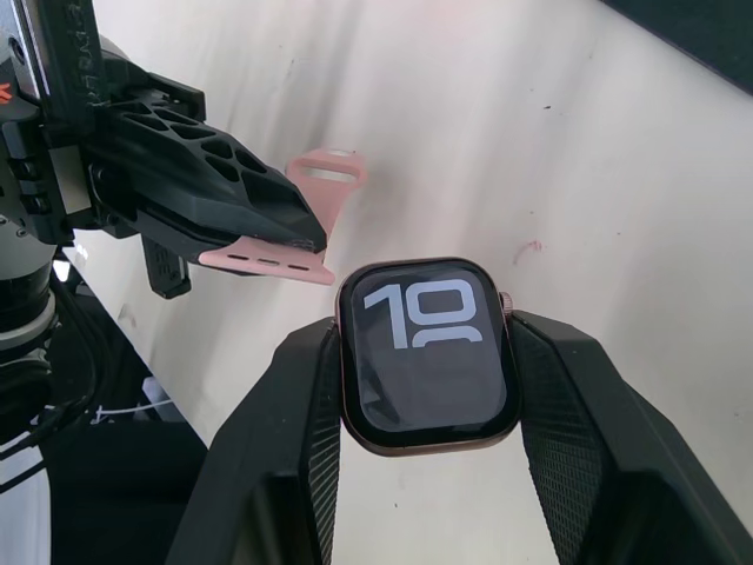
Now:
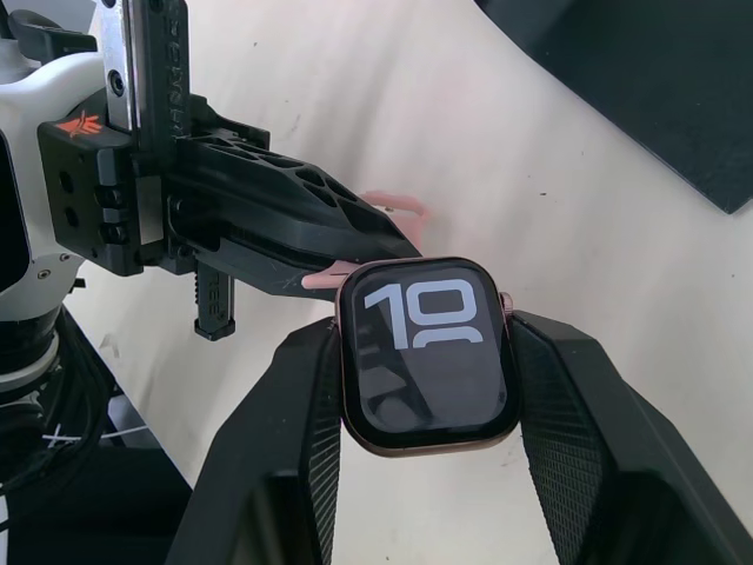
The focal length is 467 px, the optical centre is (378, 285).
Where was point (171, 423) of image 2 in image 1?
[176, 380]
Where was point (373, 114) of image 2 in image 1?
[346, 55]
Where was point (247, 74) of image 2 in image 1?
[230, 30]
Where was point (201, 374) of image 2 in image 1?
[200, 332]
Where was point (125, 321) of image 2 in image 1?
[133, 288]
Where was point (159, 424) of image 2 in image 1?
[166, 382]
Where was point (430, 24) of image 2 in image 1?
out of view
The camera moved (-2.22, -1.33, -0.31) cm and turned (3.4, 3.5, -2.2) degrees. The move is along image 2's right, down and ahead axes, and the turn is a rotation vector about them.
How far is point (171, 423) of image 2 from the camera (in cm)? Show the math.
Same point in image 1: (176, 380)
Lens distortion: small
With the camera's turn undone = (176, 380) rotated by (-3.4, -3.5, 2.2) degrees = (134, 404)
Disparity in x = 134 - 171 = -37 px
Pixels from centre = 134 - 378 = -244 px
Depth = (focal length * move right - pixels from centre * move ahead) / disparity = (467 * (-2.22) - (-244) * (-0.31)) / (-37) = (-1036.74 - 75.64) / (-37) = -1112.38 / (-37) = 30.1 cm
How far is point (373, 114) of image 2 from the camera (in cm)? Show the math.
Same point in image 1: (346, 55)
Lens distortion: small
With the camera's turn undone = (346, 55) rotated by (-3.4, -3.5, 2.2) degrees = (327, 86)
Disparity in x = 327 - 373 = -46 px
Pixels from centre = 327 - 378 = -51 px
Depth = (focal length * move right - pixels from centre * move ahead) / disparity = (467 * (-2.22) - (-51) * (-0.31)) / (-46) = (-1036.74 - 15.81) / (-46) = -1052.55 / (-46) = 22.9 cm
